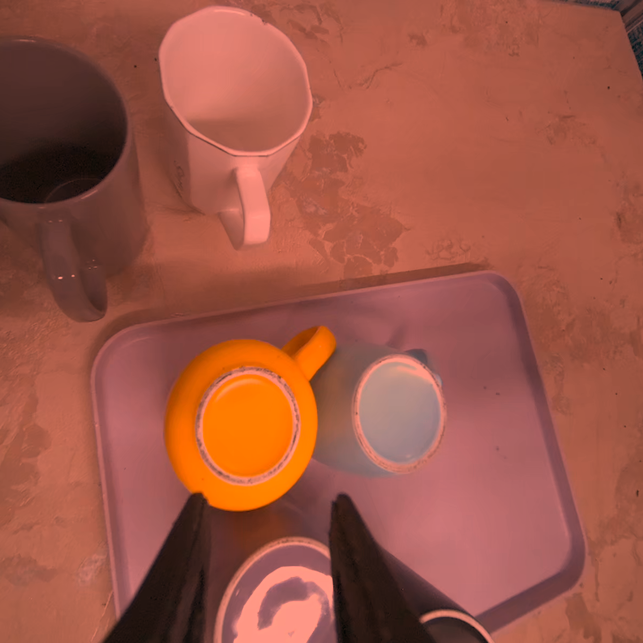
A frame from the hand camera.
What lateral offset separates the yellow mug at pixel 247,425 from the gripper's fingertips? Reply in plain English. 1.5 cm left, more or less.
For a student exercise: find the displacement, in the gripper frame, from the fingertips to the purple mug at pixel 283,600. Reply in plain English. Move the gripper 0.2 cm right, 11.2 cm down and 3.7 cm forward.
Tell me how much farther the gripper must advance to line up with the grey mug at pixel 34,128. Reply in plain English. 17.1 cm from the fingertips.
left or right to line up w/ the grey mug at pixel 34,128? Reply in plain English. I'd say left.
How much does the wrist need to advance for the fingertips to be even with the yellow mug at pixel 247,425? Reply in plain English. That'd be 7.2 cm.
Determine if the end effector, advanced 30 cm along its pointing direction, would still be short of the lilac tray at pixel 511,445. no
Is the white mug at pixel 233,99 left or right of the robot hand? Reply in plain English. Should be left.
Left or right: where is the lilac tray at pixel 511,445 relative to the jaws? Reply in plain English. Right, judging by the image.
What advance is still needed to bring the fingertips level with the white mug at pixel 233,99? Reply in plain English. Still 21.2 cm.
